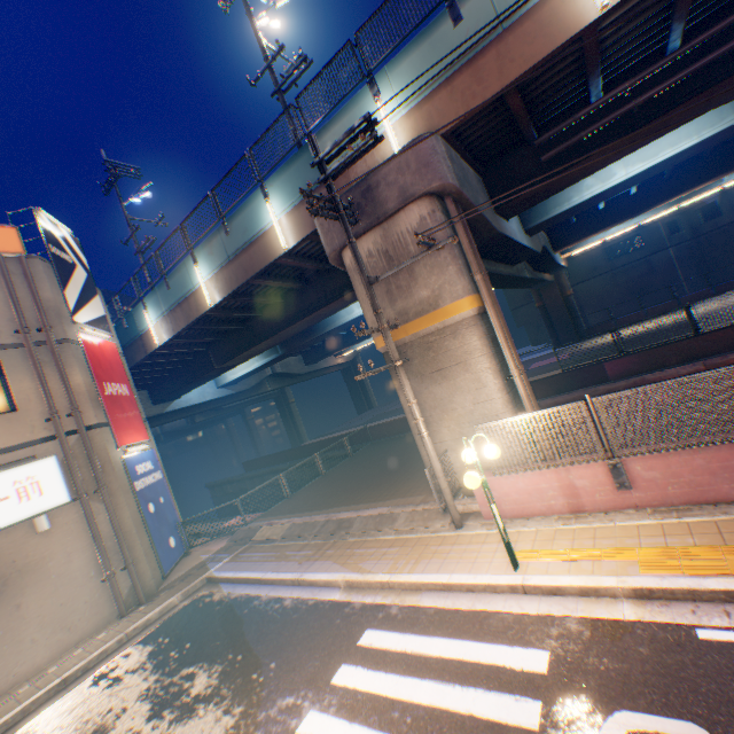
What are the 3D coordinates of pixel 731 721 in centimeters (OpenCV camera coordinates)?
(346, 337, 349)

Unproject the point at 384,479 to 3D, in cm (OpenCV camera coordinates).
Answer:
(68, 433, 1406)

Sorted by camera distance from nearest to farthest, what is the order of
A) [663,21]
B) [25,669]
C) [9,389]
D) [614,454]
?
[614,454] → [663,21] → [25,669] → [9,389]

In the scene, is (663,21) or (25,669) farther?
(25,669)

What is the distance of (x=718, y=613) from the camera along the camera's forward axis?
4547mm

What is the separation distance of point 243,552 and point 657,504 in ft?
38.6

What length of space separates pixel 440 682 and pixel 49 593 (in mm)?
11061

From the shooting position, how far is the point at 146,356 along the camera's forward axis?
64.6 feet

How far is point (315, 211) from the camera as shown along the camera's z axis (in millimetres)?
8266

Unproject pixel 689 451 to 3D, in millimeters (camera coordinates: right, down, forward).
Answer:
(5495, 1435, 6246)

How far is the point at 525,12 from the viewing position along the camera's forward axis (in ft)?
26.8

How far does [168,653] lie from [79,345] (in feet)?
32.9

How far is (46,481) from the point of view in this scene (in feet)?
34.5

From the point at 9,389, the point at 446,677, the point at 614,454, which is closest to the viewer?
the point at 446,677

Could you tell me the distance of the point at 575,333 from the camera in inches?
1384

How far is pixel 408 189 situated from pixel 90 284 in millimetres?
13583

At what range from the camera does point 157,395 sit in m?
26.5

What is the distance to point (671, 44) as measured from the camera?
9.05m

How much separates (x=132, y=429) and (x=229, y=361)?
8178mm

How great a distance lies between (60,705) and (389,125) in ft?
52.4

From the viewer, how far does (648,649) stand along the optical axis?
4.44 meters

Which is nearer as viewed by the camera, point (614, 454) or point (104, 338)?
point (614, 454)
